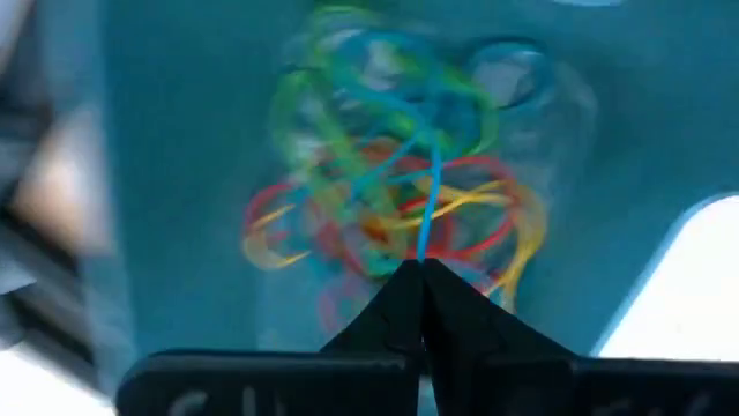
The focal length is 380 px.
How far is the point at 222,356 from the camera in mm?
35

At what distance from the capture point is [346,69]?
0.14 metres

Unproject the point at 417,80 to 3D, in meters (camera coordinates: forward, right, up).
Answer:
(0.134, 0.016, 0.047)

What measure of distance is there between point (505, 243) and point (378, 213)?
5.4 cm

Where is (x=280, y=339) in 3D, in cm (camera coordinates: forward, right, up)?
(19.1, -4.8, -6.5)

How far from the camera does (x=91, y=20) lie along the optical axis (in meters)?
0.13

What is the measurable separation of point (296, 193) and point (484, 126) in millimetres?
80

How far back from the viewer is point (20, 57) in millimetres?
139

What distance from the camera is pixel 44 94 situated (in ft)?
0.47

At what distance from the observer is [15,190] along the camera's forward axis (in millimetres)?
170

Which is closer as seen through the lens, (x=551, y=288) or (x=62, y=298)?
(x=551, y=288)

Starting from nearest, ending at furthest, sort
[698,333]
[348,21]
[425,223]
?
1. [348,21]
2. [425,223]
3. [698,333]

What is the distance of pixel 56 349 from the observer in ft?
0.68

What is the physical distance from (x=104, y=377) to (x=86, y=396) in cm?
5.3

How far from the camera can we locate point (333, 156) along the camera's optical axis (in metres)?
0.15

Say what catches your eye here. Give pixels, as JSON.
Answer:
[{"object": "blue band", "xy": [432, 198]}]

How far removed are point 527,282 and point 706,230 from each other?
2.86 inches
